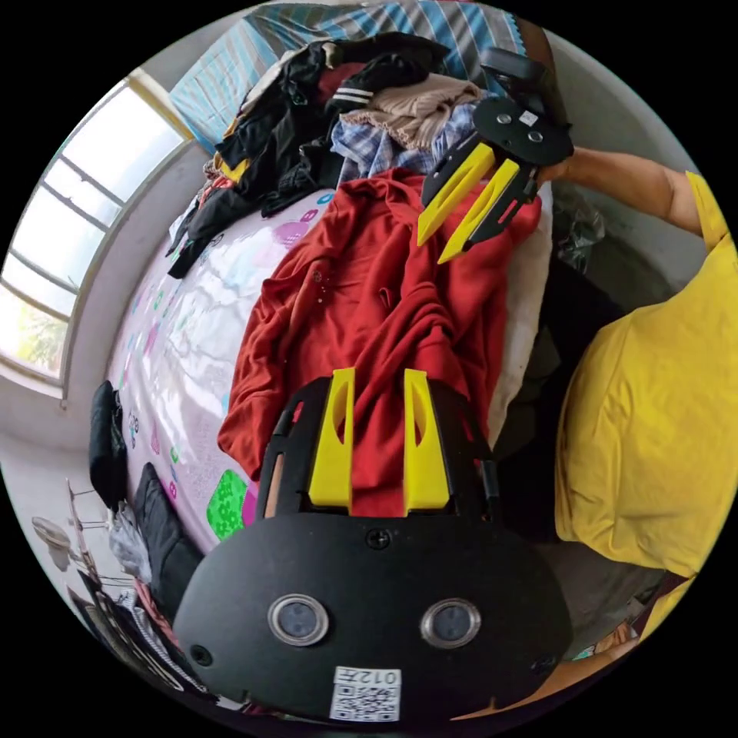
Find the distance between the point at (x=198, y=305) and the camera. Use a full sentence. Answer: From where the picture was taken, the point at (x=198, y=305) is about 22.2 inches away.
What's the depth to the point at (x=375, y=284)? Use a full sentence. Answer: The scene depth at the point at (x=375, y=284) is 12.2 inches.
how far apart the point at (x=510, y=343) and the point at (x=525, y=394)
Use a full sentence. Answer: The actual distance between the point at (x=510, y=343) and the point at (x=525, y=394) is close to 17.8 inches.
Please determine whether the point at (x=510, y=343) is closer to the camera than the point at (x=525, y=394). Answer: yes
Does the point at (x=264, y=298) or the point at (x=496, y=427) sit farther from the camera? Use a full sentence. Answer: Of the point at (x=264, y=298) and the point at (x=496, y=427), the more distant from the viewpoint is the point at (x=264, y=298).
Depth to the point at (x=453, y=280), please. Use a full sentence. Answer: The point at (x=453, y=280) sits 10.9 inches from the camera.
